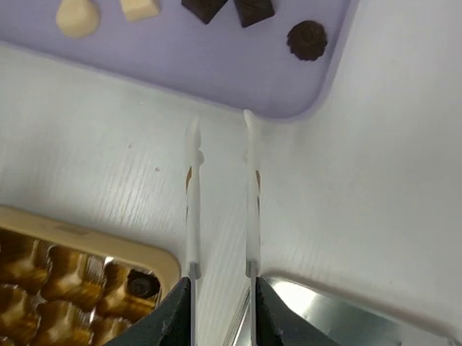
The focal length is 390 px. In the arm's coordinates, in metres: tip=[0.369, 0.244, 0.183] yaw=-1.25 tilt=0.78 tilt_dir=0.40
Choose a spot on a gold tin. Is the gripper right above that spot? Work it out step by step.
Gold tin: pixel (53, 239)
Going straight down, the gripper lands at: (238, 238)
Gap right in the picture ≈ -0.130 m
Gap up in the picture ≈ 0.004 m
Picture right, in the arm's axes = (cos(yaw), sin(yaw)) = (cos(-1.25), sin(-1.25)) = (0.315, -0.949)
Picture up, in the arm's axes = (-sin(yaw), cos(yaw)) = (0.949, 0.315)
Move = gap right × picture right + gap up × picture up = -0.130 × (0.315, -0.949) + 0.004 × (0.949, 0.315) = (-0.037, 0.125) m
New position = tip + move = (0.369, 0.244) + (-0.037, 0.125) = (0.332, 0.369) m
Distance to move = √((-0.037)² + 0.125²) = 0.130 m
Lined up (within 0.02 m)? 0.130 ≥ 0.02, so no
